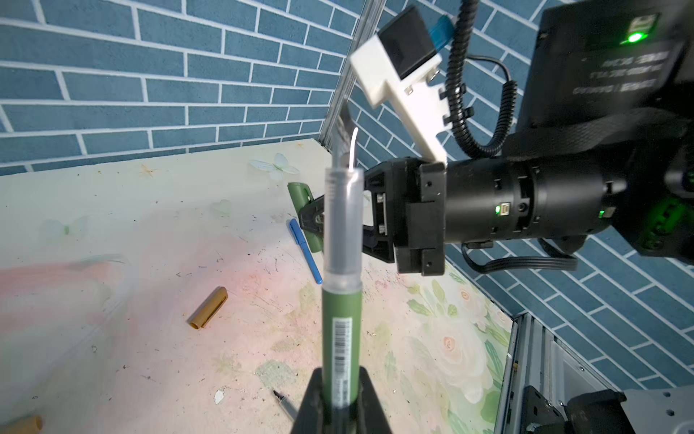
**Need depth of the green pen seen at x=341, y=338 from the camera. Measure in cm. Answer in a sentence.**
The green pen seen at x=341, y=338 lies at roughly 6.7 cm from the camera.

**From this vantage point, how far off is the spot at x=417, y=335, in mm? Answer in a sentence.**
Relative to the camera, the spot at x=417, y=335 sits at a depth of 434 mm.

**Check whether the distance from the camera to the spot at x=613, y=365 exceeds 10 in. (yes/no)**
yes

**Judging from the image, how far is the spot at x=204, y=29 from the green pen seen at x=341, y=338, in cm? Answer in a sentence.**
A string stretched from the spot at x=204, y=29 to the green pen seen at x=341, y=338 would measure 50.7 cm.

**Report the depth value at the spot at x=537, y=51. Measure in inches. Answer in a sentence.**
The spot at x=537, y=51 sits 4.9 in from the camera.

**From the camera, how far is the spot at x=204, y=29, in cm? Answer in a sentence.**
Seen from the camera, the spot at x=204, y=29 lies at a depth of 38.5 cm.

